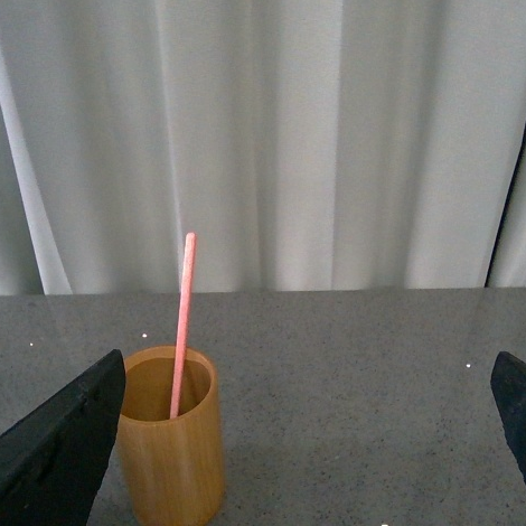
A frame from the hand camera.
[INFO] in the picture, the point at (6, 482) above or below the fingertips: below
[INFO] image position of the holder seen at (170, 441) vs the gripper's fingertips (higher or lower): lower
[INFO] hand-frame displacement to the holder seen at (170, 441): left by 3 inches, then down by 7 inches, then forward by 5 inches
